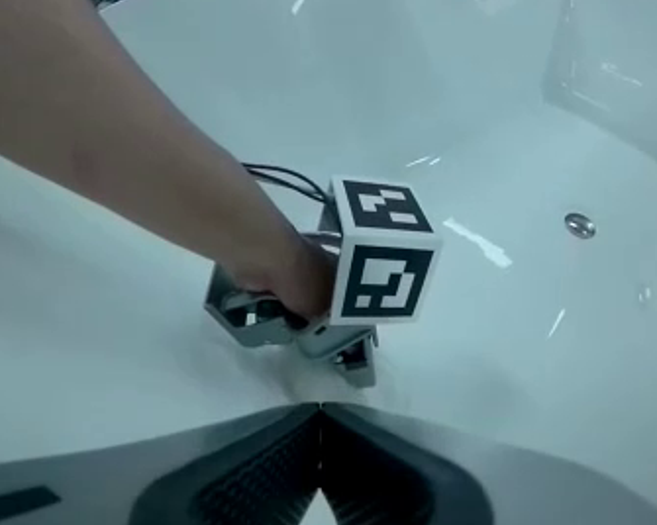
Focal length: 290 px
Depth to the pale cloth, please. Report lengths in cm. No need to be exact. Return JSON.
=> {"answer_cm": null}
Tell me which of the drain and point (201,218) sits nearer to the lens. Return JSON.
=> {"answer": "point (201,218)"}
